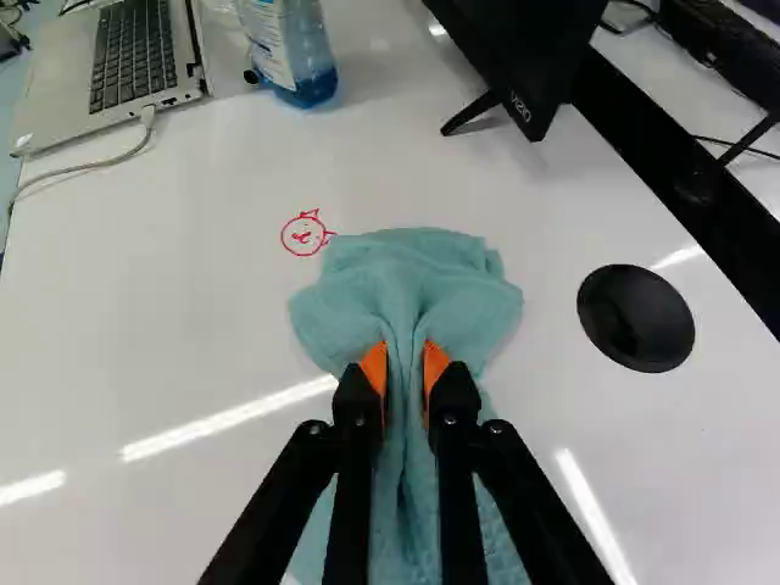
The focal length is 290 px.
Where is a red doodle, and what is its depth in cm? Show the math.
Location: (306, 233)
Endpoints: (284, 249), (322, 223)
Span in pixels = √((322 - 284)² + (249 - 223)²) = 46 px
True span ≈ 4.1 cm
Distance from the camera = focal length · true span / span in pixels = 290 · 4.1 / 46 = 25.8 cm
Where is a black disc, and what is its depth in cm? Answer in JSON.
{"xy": [634, 317], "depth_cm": 22.6}
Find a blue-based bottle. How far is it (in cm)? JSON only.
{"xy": [289, 51], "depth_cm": 27.0}
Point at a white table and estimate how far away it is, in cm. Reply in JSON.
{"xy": [160, 280], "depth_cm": 24.4}
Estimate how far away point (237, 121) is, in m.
0.318
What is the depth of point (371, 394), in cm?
13.1
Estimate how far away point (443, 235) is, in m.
0.250
